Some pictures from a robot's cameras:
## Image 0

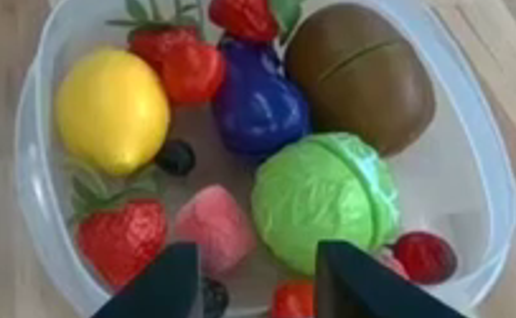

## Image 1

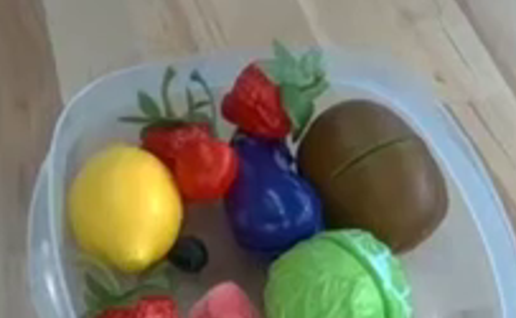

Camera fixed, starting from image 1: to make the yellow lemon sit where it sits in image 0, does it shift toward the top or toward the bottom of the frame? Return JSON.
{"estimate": "toward the top"}

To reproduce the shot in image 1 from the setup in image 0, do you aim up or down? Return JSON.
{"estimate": "up"}

